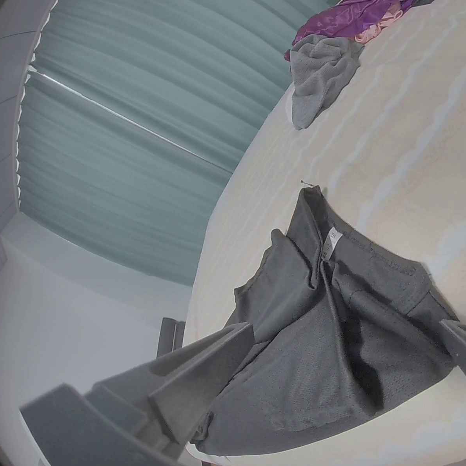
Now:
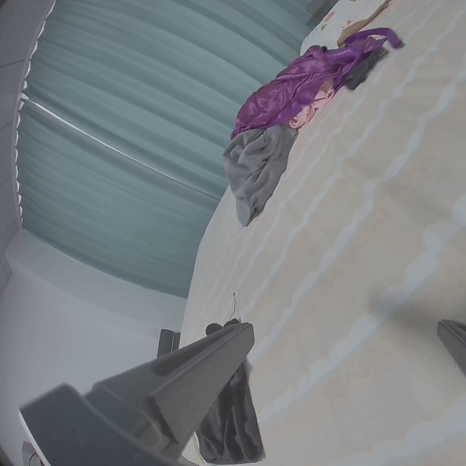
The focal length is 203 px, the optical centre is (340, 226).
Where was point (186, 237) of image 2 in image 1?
[195, 216]
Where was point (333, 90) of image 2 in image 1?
[402, 11]
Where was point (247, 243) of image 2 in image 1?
[316, 132]
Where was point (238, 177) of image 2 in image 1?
[308, 69]
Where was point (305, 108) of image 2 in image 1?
[372, 26]
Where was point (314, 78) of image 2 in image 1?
[382, 1]
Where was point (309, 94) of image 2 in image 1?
[376, 15]
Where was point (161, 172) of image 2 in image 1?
[173, 144]
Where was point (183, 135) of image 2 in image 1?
[200, 104]
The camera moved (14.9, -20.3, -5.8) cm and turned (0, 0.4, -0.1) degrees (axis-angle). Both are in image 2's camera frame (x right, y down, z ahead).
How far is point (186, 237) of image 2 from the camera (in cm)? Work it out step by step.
Same point in image 1: (195, 216)
Lens distortion: too large to triangulate
Depth by eye ≈ 172.3 cm
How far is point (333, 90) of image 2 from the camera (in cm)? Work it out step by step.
Same point in image 1: (402, 11)
Lens distortion: too large to triangulate
Depth by eye ≈ 36.5 cm
